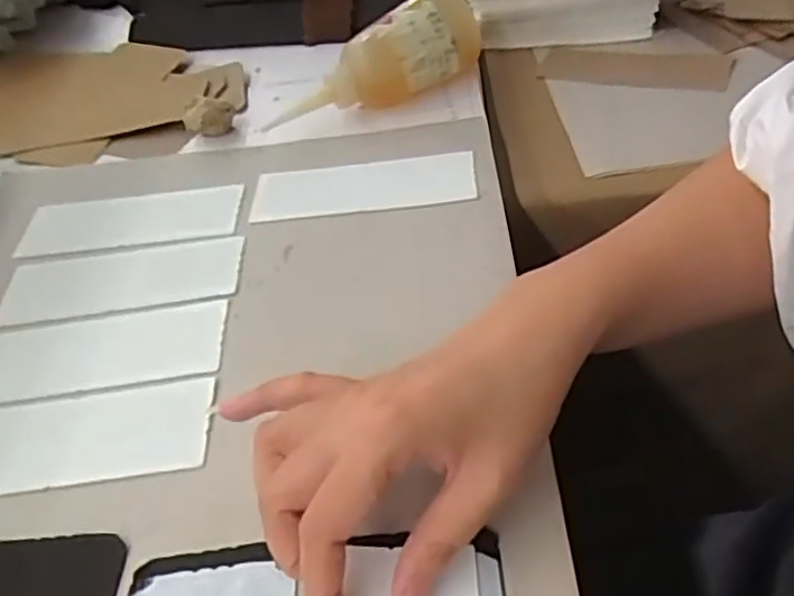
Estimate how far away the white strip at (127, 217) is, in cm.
48.6
